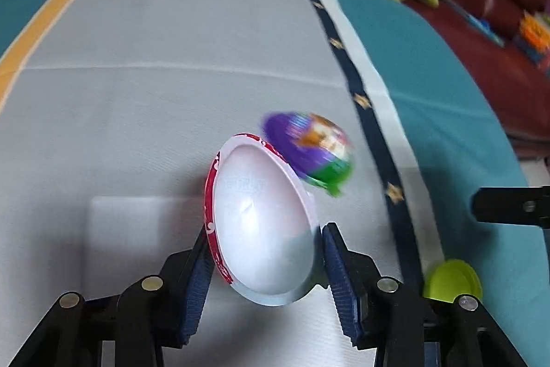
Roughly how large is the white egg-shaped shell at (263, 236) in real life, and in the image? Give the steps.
True size ≈ 6.9 cm
Edges: (243, 133), (277, 306)
Size in the image = √((277 − 243)² + (306 − 133)²) = 176 px
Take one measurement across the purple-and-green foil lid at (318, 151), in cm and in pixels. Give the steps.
True size ≈ 7.1 cm
Edges: (264, 119), (351, 170)
Size in the image = √((351 − 264)² + (170 − 119)²) = 101 px
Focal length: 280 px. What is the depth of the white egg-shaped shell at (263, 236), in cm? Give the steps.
Depth = focal length × true size ÷ size in the image = 280 × 6.9 ÷ 176 = 11.0 cm
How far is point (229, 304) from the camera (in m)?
0.135
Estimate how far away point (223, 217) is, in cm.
10.1
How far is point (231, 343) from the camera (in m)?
0.124
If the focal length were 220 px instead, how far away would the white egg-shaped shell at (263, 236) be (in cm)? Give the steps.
Depth = focal length × true size ÷ size in the image = 220 × 6.9 ÷ 176 = 8.6 cm
